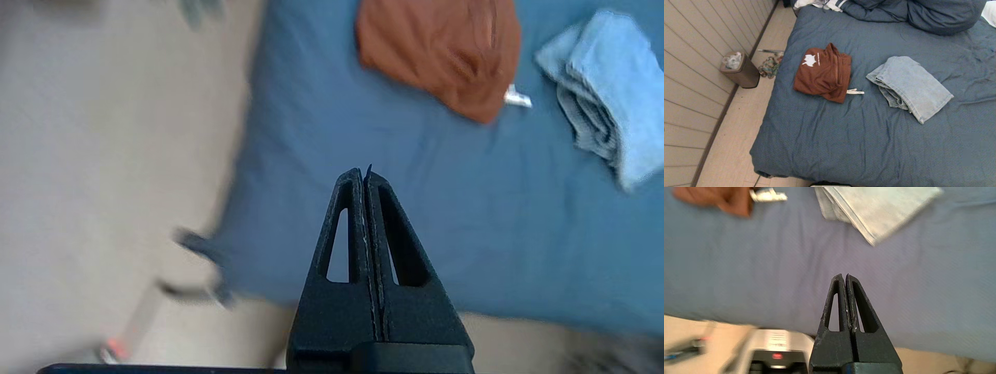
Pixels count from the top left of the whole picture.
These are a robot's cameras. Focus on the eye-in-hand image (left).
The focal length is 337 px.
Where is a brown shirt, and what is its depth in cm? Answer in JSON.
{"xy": [441, 51], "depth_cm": 48.8}
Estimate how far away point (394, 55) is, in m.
0.48
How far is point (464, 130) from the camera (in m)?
0.54
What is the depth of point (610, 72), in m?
0.58
